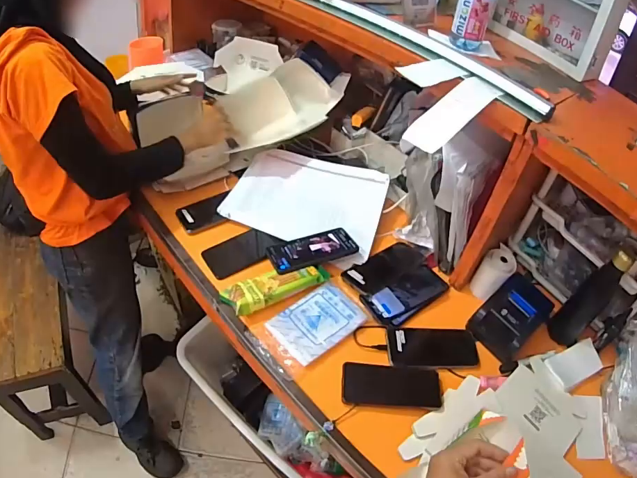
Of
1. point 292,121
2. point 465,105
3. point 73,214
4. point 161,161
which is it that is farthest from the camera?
point 292,121

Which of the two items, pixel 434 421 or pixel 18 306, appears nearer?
pixel 434 421

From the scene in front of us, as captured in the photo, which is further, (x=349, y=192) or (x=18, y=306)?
(x=18, y=306)

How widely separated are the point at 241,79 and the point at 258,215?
2.017ft

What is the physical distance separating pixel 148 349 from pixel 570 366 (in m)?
1.35

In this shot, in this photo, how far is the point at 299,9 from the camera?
0.76 m

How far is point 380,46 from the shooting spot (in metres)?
0.67

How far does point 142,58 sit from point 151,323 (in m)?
0.97

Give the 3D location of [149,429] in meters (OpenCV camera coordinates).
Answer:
(-0.536, 0.590, 1.173)

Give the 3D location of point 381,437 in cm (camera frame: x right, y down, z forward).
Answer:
(9.2, 29.4, 58.2)

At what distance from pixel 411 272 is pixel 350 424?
33.9 cm

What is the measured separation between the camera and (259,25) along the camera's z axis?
145.2cm

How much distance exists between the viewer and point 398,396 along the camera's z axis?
0.63 meters

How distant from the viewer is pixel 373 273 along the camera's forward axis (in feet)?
2.67

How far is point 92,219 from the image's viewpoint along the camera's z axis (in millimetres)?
774

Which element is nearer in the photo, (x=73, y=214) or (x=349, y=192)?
(x=73, y=214)

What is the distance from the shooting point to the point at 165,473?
116.2cm

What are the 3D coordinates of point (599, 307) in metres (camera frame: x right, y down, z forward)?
(0.528, 0.125, 0.672)

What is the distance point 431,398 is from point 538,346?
265 mm

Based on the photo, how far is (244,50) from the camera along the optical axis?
117.8 centimetres

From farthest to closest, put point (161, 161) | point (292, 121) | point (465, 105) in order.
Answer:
point (292, 121) → point (161, 161) → point (465, 105)

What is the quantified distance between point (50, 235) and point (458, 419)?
0.85 m

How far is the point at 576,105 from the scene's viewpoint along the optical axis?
0.59m
